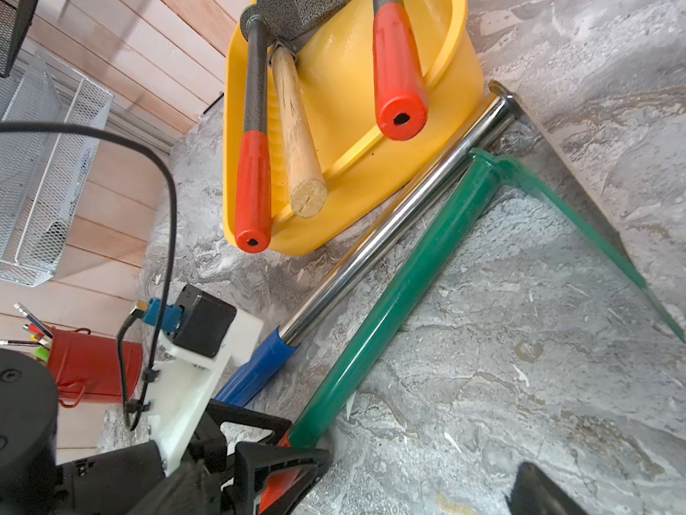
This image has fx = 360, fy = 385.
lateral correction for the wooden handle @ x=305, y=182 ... Left
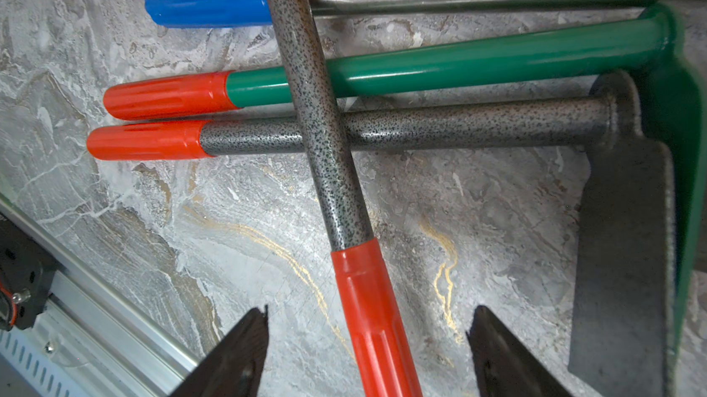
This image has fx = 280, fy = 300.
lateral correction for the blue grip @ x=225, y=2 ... Left
